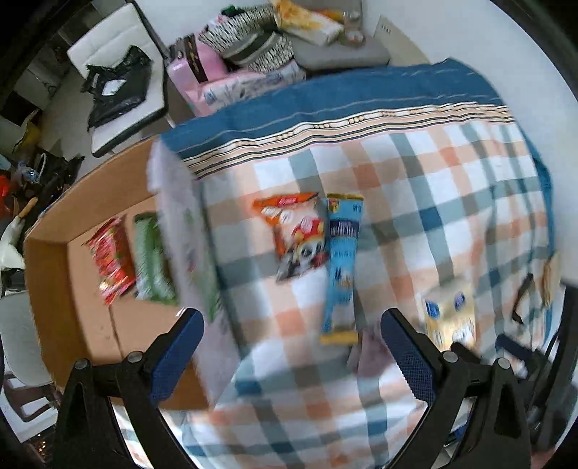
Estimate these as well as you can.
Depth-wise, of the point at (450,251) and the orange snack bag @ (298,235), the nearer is the orange snack bag @ (298,235).
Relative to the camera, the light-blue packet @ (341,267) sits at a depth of 23 centimetres.
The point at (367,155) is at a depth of 25 centimetres.
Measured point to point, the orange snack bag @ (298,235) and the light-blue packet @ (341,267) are 6 centimetres apart.
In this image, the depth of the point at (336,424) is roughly 23 centimetres.
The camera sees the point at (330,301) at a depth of 23 centimetres.
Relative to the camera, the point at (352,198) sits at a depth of 25 centimetres.
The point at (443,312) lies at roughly 20 centimetres from the camera.
